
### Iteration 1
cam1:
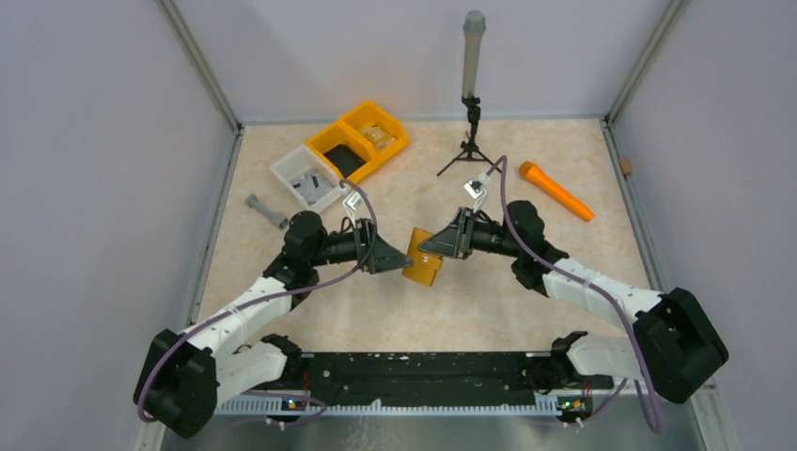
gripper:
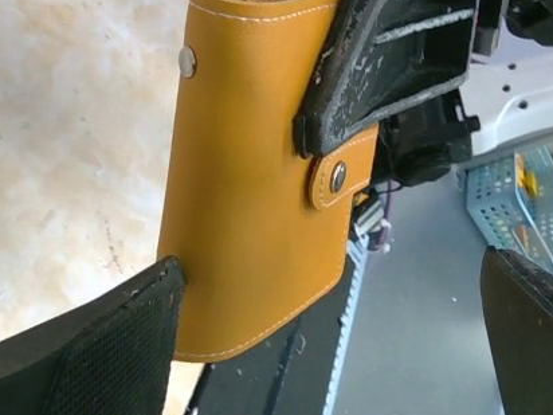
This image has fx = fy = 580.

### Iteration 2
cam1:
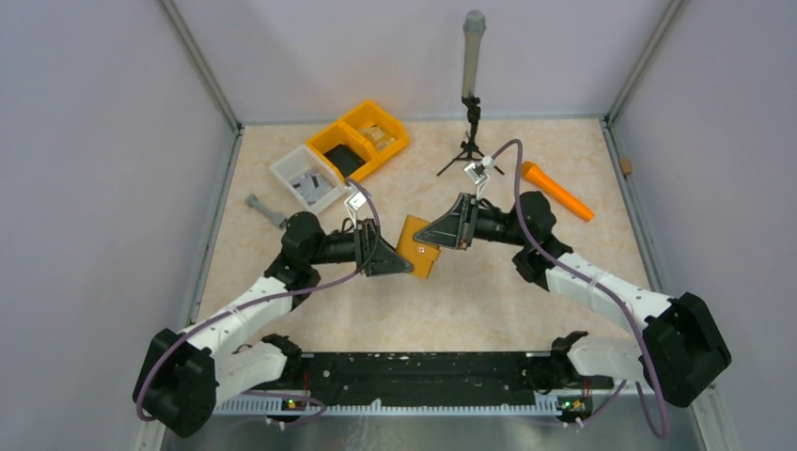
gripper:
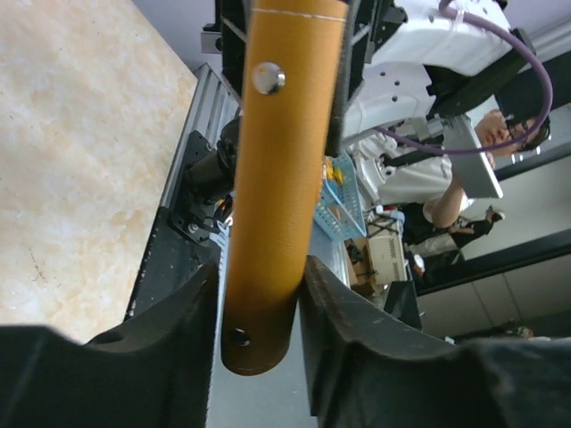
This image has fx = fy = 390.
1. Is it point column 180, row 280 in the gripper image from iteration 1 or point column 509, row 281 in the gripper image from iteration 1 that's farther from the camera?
point column 180, row 280 in the gripper image from iteration 1
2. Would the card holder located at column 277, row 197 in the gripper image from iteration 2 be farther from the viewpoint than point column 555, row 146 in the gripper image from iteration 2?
no
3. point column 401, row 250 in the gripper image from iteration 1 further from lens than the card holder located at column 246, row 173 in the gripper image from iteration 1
yes
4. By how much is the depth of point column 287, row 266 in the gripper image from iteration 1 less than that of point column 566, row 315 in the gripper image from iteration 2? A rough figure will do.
392 centimeters
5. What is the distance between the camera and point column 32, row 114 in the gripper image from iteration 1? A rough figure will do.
34 centimeters
